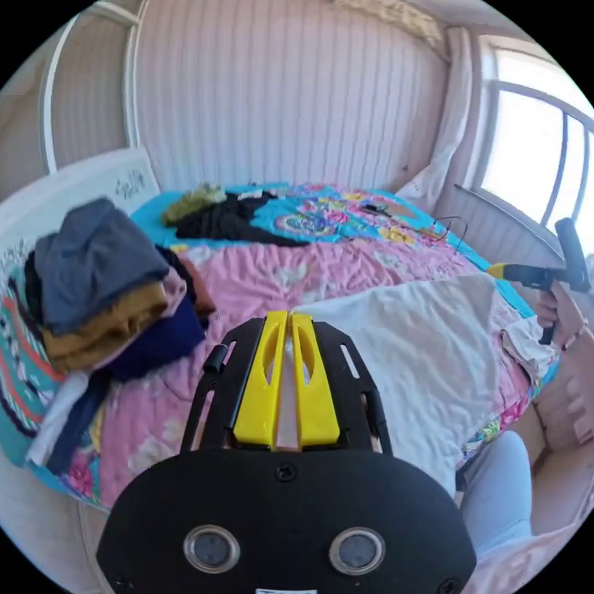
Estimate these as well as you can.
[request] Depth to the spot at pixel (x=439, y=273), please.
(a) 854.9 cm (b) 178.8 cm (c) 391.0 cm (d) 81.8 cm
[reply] d
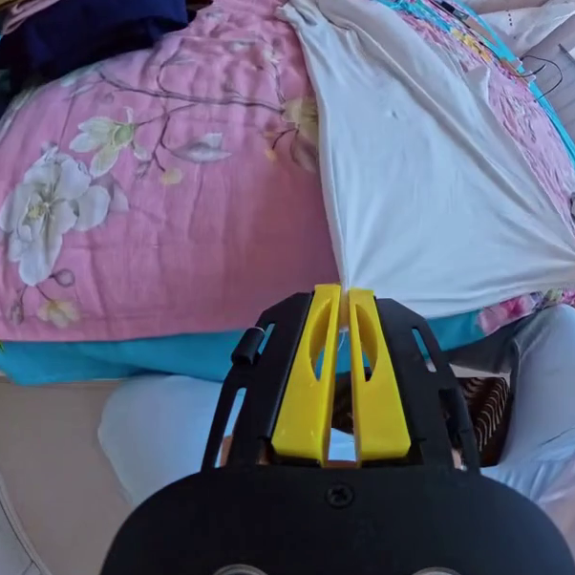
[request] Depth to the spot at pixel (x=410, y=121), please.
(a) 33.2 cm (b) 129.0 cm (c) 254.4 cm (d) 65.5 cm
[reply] a
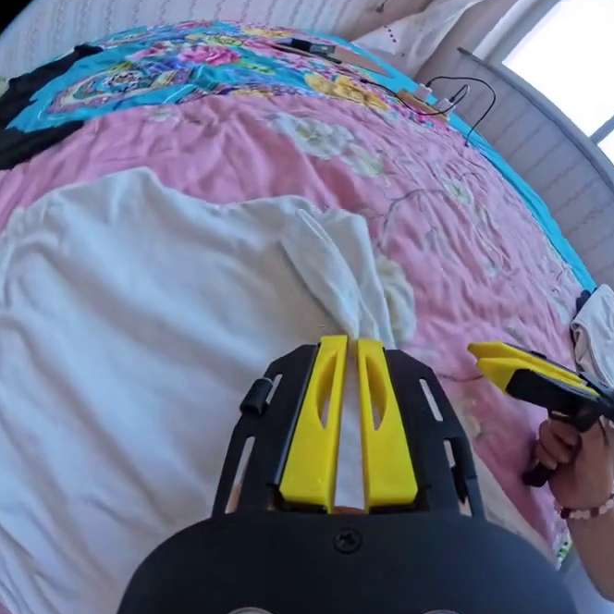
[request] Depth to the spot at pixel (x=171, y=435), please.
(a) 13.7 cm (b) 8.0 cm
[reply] a
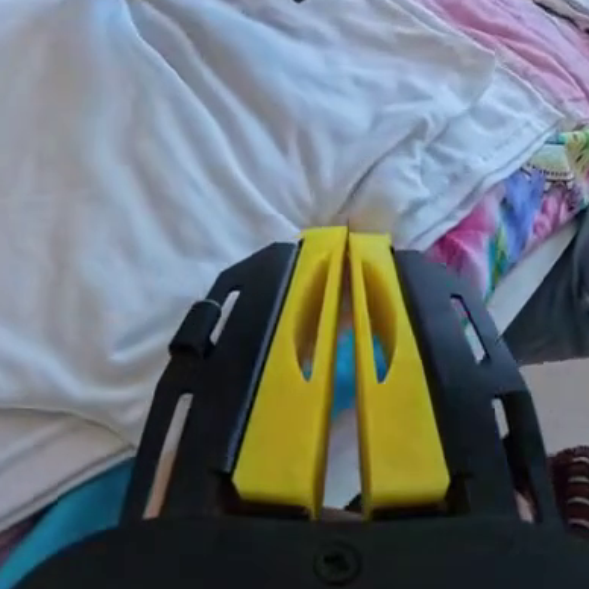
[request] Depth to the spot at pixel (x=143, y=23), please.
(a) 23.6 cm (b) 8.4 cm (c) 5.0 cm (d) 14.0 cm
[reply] a
